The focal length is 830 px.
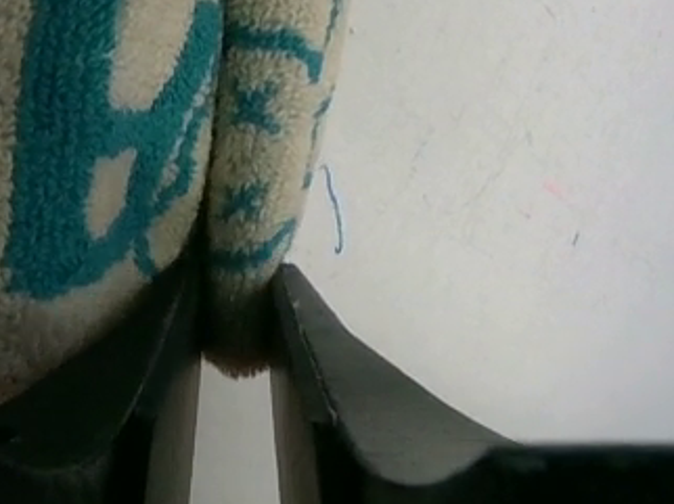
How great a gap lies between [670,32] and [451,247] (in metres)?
0.137

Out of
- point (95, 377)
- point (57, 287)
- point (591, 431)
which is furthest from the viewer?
point (591, 431)

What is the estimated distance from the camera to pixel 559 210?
0.276 m

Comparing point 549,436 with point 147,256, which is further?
point 549,436

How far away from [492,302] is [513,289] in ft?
0.042

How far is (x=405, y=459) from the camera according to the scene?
71mm

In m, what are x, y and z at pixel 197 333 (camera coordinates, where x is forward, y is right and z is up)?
(0.144, -0.025, -0.014)

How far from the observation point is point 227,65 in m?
0.132

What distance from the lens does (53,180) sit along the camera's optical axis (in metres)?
0.113

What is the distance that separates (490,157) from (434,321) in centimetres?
4.8

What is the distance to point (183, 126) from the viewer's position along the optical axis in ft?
0.418

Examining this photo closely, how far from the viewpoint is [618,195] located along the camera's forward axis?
0.310 meters

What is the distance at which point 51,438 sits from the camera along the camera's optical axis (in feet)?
0.241

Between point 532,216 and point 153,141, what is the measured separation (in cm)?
16.5

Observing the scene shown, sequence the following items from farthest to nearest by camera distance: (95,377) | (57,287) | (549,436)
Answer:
(549,436), (57,287), (95,377)

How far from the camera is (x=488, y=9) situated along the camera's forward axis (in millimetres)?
208

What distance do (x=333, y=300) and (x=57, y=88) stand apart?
10.1 centimetres

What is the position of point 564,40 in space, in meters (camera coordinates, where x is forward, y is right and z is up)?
(0.243, 0.065, 0.062)

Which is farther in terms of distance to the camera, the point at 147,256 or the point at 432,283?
the point at 432,283

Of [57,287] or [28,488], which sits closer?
[28,488]

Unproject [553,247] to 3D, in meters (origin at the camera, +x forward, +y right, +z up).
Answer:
(0.282, 0.071, 0.002)

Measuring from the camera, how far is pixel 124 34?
0.112 meters

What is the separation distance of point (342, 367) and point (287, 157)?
2.00 inches
